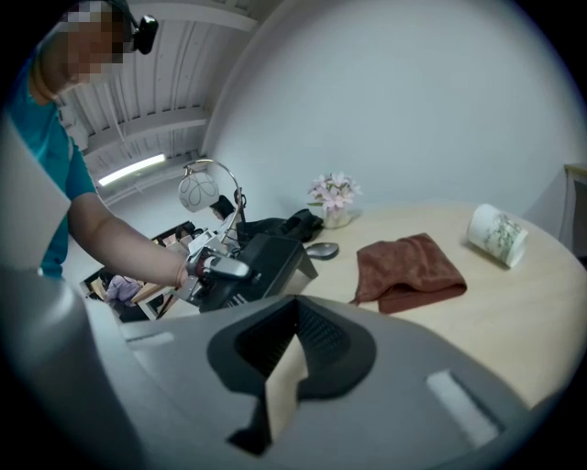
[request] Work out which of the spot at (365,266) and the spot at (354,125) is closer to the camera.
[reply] spot at (365,266)
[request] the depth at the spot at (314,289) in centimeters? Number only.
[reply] 23.8
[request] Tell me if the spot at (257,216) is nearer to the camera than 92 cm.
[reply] no
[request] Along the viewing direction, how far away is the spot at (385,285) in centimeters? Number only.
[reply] 15.2
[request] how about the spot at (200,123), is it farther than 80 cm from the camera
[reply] yes
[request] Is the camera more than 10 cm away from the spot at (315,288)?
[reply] yes
